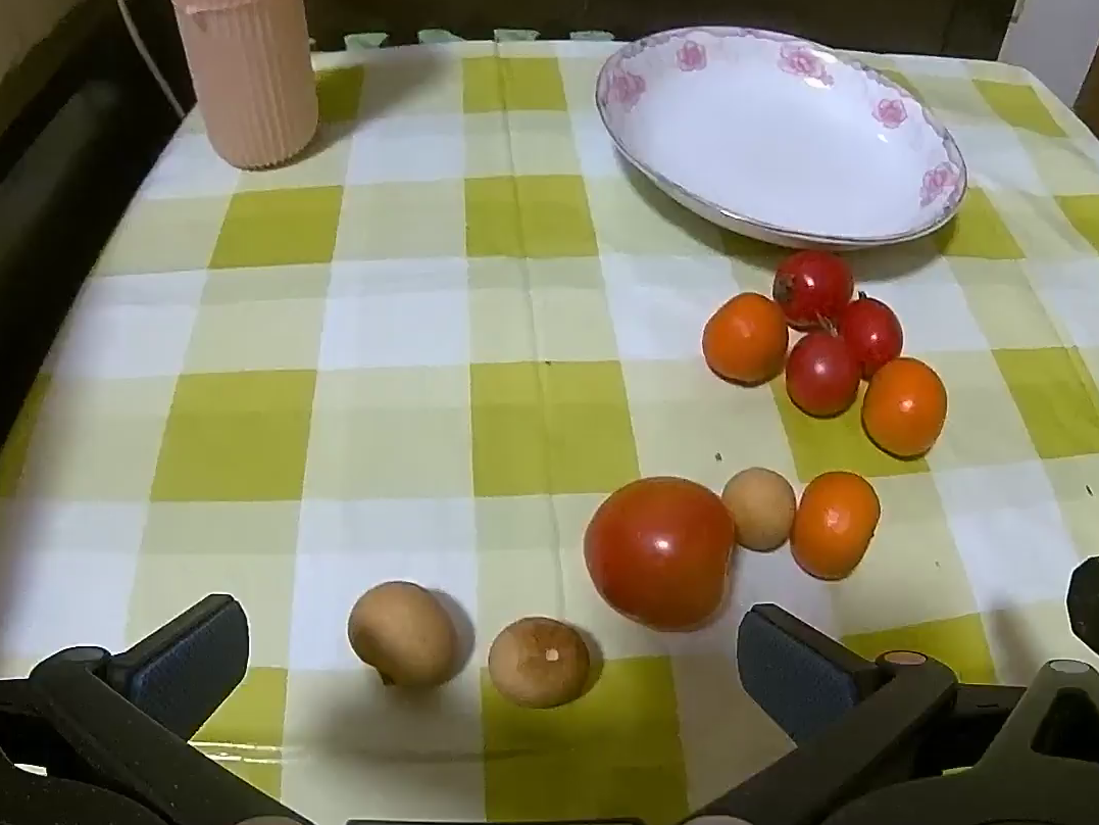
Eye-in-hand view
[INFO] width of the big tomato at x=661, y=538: 40 mm
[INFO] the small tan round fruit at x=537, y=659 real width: 26 mm
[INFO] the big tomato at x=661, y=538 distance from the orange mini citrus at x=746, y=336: 96 mm
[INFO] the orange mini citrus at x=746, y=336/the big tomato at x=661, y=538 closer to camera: the big tomato
